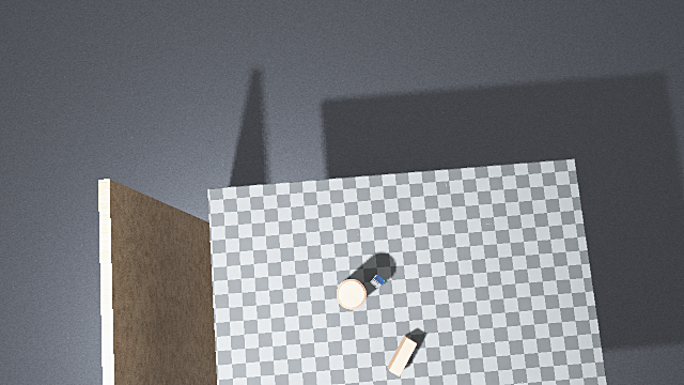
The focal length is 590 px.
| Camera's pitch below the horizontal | 81 deg |
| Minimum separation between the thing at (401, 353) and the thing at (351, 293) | 11 centimeters |
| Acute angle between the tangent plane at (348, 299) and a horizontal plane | 1 deg |
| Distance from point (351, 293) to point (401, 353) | 17 centimeters |
